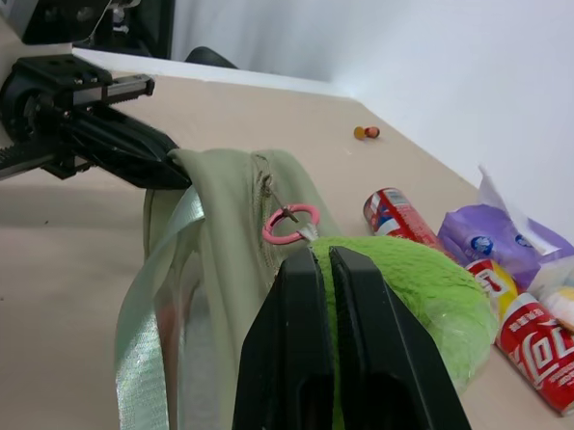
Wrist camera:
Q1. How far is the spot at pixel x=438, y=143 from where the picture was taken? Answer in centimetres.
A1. Around 72.4 cm

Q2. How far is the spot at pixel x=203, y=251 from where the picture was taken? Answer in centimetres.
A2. Around 14.8 cm

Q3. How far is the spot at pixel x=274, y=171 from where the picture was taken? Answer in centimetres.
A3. Around 15.5 cm

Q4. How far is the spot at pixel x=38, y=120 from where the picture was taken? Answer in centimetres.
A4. Around 18.5 cm

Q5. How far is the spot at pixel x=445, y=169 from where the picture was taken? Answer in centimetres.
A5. Around 71.2 cm

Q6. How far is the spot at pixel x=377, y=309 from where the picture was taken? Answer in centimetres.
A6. Around 7.0 cm

